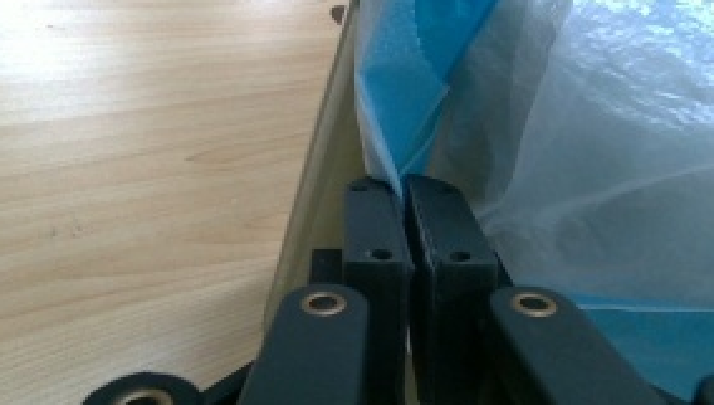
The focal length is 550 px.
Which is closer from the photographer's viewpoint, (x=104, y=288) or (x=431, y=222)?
(x=431, y=222)

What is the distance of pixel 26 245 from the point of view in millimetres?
244

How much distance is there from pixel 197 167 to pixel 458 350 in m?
0.256

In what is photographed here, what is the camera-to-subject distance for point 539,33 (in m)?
0.123

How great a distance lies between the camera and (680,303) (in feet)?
0.348

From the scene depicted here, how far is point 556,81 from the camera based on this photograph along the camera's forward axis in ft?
0.394

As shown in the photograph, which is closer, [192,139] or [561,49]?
[561,49]

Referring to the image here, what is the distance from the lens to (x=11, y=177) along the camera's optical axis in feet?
0.871

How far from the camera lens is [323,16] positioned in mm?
493

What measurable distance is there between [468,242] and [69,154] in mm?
262

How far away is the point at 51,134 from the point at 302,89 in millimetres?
173

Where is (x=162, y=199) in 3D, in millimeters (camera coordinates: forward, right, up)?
(288, -102, 1)

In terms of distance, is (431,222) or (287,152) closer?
(431,222)

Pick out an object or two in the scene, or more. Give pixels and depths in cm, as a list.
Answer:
- bag [685, 127]: 11.2 cm
- blue hem [411, 142]: 12.6 cm
- bin wall [323, 202]: 17.8 cm

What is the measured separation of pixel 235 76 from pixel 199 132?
6.9cm

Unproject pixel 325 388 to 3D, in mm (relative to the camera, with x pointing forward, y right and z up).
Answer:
(59, -3, -21)

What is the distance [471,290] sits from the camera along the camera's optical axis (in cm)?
8.2

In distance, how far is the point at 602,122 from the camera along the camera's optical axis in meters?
0.116
